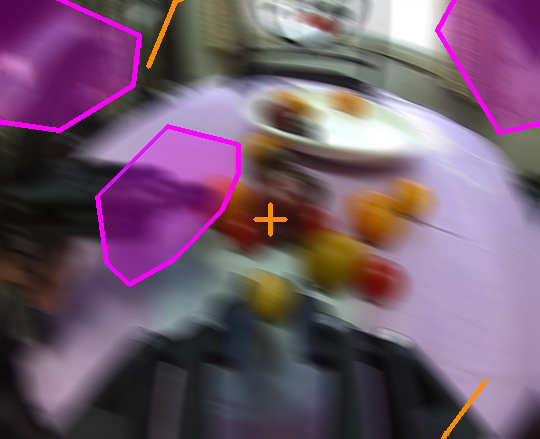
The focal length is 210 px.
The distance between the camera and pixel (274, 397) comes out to 9.1 centimetres.
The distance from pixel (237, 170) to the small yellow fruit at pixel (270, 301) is 15.5 centimetres.
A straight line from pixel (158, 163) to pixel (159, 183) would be 17.4 centimetres long.
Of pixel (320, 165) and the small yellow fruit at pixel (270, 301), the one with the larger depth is pixel (320, 165).
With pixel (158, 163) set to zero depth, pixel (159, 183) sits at -13.6 centimetres.
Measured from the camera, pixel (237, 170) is 21.8 centimetres away.
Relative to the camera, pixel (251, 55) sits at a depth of 41.6 centimetres.
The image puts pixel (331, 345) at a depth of 6.8 centimetres.
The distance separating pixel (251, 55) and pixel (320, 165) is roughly 46.2 centimetres.
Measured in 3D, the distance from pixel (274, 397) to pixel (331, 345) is 6.1 centimetres.
